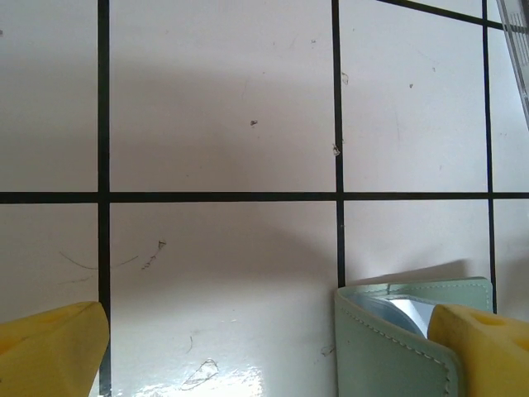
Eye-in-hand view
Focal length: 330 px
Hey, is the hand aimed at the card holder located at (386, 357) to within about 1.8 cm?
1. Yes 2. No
2
